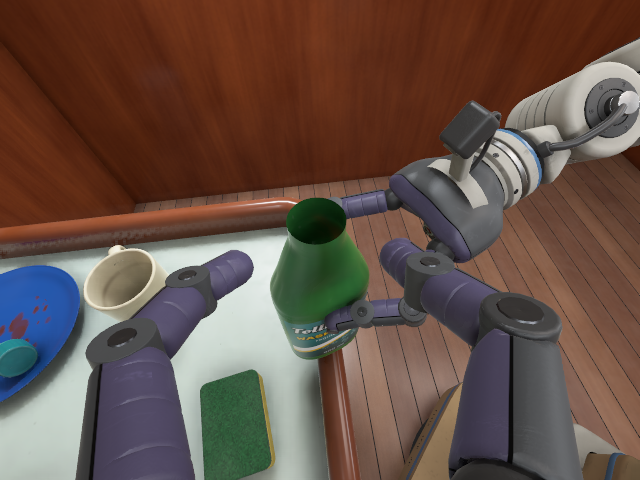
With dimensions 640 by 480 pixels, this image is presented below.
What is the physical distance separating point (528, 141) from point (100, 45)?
4.799ft

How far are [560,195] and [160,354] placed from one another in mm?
2135

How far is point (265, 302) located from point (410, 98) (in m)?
1.348

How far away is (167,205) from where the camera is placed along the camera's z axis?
5.757ft

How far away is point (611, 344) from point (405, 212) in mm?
1021

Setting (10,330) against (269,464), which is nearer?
(269,464)

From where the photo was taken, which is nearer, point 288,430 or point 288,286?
point 288,286

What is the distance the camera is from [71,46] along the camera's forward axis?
3.574 feet

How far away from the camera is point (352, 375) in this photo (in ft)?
3.889

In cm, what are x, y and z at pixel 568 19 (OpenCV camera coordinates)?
(100.9, -89.5, 119.9)

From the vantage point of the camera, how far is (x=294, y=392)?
1.149ft

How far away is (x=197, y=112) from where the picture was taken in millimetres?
1348

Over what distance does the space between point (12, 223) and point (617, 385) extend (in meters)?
2.284

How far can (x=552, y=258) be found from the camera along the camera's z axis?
4.736 ft

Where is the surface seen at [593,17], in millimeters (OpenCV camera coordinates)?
(1114, -906, 1203)

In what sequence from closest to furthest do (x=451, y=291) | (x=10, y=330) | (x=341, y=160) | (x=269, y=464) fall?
(x=451, y=291) → (x=269, y=464) → (x=10, y=330) → (x=341, y=160)

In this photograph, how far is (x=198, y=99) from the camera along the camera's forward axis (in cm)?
130.0

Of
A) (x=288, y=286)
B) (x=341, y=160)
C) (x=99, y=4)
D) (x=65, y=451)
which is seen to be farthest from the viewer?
(x=341, y=160)

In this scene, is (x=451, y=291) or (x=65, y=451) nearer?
(x=451, y=291)

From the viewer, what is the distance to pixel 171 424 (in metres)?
0.063

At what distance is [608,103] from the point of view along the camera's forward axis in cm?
19.8

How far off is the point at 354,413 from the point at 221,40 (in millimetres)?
1501

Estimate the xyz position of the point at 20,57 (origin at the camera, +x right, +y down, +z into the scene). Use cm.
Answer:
(-111.6, -68.0, 110.0)
